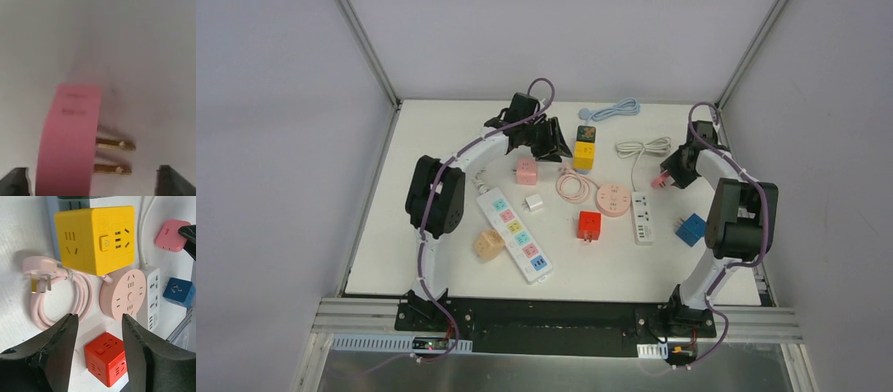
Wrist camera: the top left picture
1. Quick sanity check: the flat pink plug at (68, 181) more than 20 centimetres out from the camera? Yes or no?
No
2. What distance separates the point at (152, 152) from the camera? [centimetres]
It's roughly 18.4 centimetres from the lens.
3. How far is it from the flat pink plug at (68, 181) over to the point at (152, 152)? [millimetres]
It's about 65 millimetres.
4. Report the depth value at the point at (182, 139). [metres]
0.179 metres from the camera.
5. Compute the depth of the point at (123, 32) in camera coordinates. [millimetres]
About 170 millimetres.
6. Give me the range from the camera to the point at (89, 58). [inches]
The point at (89, 58) sits about 7.0 inches away.
